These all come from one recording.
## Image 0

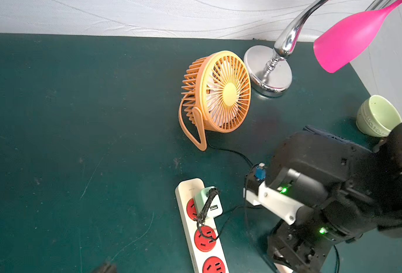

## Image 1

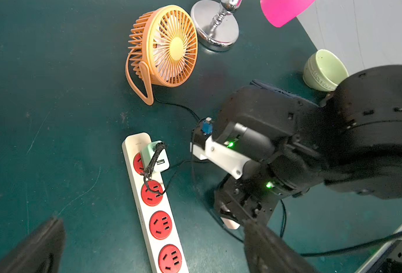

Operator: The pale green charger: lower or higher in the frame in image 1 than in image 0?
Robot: higher
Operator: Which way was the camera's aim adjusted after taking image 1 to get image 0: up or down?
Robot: up
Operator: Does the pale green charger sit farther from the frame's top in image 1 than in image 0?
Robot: no
